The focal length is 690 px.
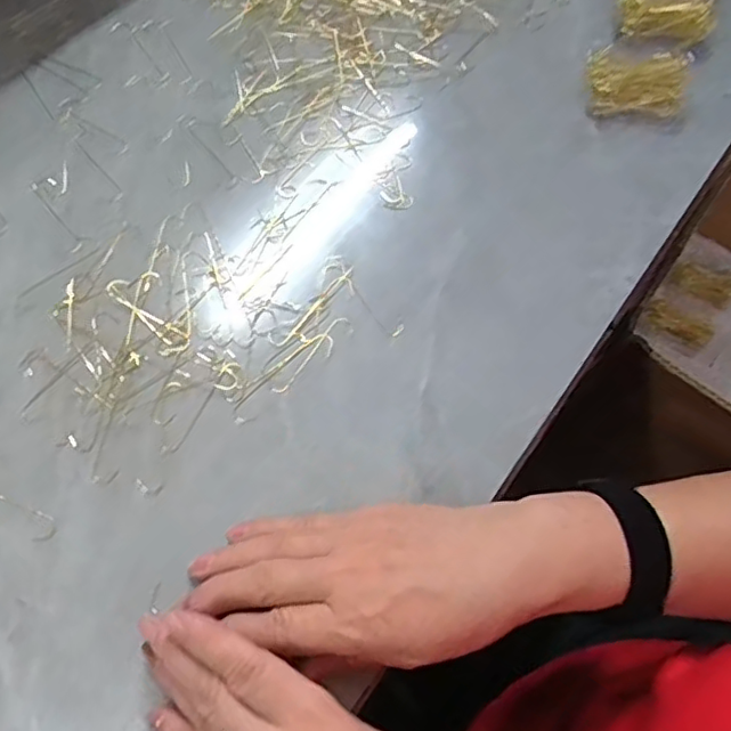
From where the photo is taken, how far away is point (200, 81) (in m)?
0.493

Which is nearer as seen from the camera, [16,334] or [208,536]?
[208,536]

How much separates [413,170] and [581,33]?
0.185 meters

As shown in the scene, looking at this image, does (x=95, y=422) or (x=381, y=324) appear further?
(x=381, y=324)

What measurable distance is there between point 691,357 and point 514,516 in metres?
0.550

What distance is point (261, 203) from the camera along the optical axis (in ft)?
1.470

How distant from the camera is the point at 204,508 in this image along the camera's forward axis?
36.0cm

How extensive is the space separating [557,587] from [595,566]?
20 mm

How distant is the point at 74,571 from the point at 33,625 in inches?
1.18

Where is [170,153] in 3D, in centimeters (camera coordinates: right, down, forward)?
(-13.1, -14.2, 46.1)

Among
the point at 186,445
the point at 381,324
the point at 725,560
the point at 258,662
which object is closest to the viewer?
the point at 258,662

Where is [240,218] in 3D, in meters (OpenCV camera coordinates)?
(-0.081, -0.095, 0.443)

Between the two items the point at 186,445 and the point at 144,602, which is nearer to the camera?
the point at 144,602

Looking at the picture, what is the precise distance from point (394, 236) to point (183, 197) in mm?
139

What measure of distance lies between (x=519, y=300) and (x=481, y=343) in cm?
4.2

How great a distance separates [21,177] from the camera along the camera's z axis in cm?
44.7

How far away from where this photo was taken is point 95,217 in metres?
0.437

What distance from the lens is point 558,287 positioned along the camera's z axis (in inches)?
17.19

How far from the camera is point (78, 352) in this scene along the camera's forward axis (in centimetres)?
39.4

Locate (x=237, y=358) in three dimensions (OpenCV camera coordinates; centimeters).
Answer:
(-7.4, -0.4, 39.9)

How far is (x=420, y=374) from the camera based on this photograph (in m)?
0.401

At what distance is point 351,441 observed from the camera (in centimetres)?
38.1

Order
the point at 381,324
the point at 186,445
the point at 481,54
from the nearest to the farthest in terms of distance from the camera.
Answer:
the point at 186,445 < the point at 381,324 < the point at 481,54
